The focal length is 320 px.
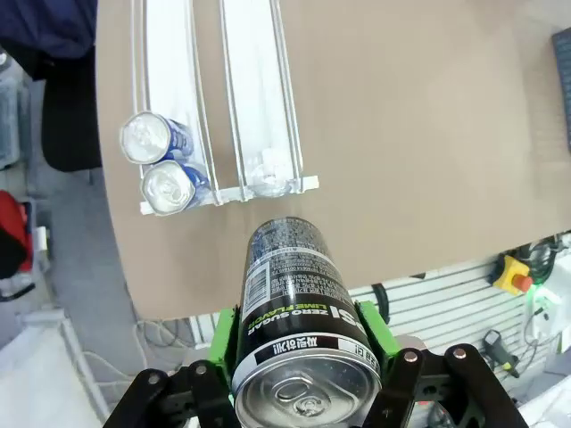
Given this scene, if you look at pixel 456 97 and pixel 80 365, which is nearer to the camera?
pixel 456 97

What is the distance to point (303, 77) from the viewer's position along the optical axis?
414 mm

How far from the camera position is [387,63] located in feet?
1.390

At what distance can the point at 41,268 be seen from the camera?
45.91 inches

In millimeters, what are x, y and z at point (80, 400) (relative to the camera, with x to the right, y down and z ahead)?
(-1122, 904, 1283)

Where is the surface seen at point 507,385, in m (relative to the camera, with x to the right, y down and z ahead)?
(0.671, 0.484, 0.766)

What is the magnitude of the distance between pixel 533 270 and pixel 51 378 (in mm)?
1923

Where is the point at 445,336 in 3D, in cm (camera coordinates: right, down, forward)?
(36.9, 25.5, 68.7)

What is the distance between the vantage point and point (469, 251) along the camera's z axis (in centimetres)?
50.0

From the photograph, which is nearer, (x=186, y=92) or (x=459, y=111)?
(x=186, y=92)

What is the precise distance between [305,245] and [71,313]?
5.379 feet

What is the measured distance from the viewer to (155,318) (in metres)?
0.450

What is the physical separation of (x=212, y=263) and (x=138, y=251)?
0.364 ft

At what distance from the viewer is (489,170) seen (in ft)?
1.568

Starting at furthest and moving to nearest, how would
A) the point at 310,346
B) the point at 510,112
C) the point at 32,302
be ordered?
the point at 32,302
the point at 510,112
the point at 310,346

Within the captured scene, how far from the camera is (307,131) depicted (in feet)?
1.407

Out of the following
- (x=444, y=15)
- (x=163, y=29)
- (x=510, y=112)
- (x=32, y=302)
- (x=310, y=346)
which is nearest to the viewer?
(x=310, y=346)

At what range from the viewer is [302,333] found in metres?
0.102

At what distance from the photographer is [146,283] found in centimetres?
43.8

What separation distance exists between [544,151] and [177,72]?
668 mm

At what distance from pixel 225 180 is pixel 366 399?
364 millimetres

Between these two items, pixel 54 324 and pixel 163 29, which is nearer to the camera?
pixel 163 29

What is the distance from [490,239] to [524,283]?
214 mm
